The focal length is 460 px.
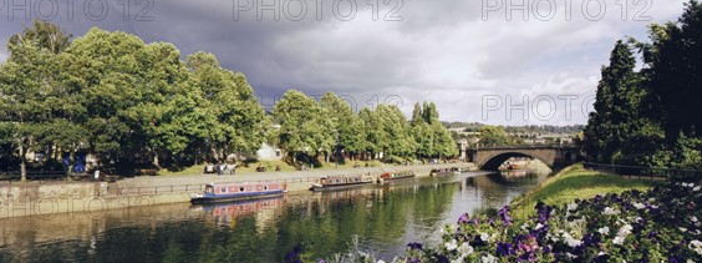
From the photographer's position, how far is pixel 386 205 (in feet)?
185

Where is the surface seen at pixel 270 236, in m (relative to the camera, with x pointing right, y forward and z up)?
(-6.46, 36.79, -8.42)

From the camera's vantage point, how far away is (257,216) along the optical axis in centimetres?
4694

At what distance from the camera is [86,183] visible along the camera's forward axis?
153 ft

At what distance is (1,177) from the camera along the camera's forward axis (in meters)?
46.4

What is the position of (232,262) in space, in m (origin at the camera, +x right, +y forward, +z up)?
(-7.46, 28.71, -8.21)

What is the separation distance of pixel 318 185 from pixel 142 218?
30861 millimetres

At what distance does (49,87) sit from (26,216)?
13.7m

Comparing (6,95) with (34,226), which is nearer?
(34,226)

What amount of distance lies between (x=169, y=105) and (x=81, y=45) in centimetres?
1280

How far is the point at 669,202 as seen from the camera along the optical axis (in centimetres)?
1531

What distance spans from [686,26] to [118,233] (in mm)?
43895

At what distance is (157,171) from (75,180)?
1405 cm

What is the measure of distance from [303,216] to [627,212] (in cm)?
3675

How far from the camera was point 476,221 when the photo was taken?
1156cm

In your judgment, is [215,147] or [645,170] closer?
[645,170]

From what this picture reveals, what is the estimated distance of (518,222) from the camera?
1219cm

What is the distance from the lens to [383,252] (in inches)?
1217

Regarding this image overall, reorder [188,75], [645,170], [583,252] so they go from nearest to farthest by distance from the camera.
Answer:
1. [583,252]
2. [645,170]
3. [188,75]

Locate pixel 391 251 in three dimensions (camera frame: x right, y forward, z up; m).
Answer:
(2.80, 31.47, -8.25)

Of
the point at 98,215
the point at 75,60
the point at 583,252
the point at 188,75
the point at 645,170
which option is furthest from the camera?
the point at 188,75

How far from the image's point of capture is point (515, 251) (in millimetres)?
8993

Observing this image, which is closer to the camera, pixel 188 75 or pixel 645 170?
pixel 645 170
